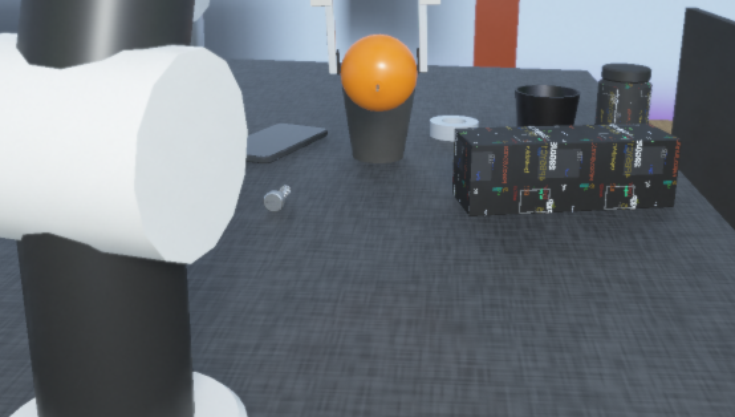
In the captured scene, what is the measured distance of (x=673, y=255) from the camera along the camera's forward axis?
692mm

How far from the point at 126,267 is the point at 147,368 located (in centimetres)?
4.8

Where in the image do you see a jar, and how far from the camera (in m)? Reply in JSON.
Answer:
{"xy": [624, 94], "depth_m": 0.966}

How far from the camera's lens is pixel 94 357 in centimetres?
35.6

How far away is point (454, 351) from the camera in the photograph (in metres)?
0.540

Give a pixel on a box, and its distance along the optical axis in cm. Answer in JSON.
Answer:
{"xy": [564, 169], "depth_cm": 78.0}

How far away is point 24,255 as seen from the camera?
0.353 metres

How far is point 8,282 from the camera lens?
64.4 cm

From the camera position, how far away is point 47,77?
324mm

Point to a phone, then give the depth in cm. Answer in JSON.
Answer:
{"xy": [280, 141], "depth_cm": 100.7}

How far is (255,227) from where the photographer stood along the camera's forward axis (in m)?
0.754

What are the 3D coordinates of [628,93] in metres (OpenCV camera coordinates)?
(0.307, -0.135, 0.964)

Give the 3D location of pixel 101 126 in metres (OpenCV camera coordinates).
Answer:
(-0.096, -0.030, 0.310)

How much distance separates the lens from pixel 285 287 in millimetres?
634
